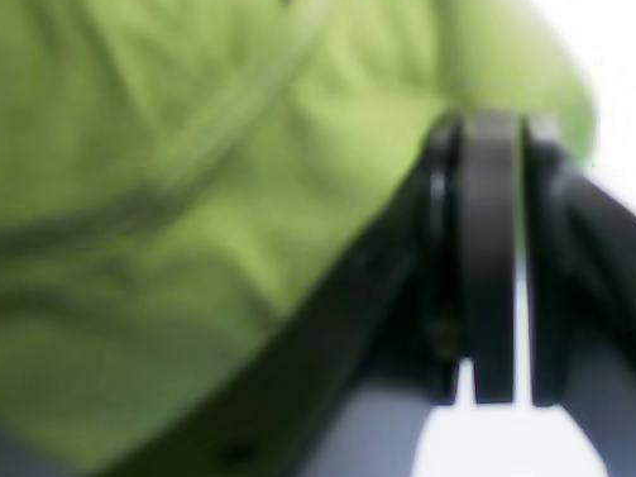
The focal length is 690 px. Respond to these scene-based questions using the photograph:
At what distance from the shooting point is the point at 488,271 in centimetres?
9.2

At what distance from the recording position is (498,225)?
91 millimetres

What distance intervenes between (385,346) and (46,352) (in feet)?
0.388

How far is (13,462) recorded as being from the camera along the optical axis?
0.186 meters

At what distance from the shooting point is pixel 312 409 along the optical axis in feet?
0.214

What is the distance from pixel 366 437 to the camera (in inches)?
2.88

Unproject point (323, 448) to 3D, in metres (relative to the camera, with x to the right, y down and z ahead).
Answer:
(0.001, 0.018, 0.062)

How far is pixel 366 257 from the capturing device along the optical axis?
0.290ft

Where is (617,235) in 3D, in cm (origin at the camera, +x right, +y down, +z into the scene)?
(3.7, 0.0, 8.1)

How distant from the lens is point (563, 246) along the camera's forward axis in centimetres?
8.6

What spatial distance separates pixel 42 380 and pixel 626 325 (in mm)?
143

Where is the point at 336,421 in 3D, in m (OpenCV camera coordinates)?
(0.002, 0.016, 0.065)

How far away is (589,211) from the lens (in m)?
0.087

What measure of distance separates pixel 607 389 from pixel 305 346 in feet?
0.118

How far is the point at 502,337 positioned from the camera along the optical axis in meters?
0.094
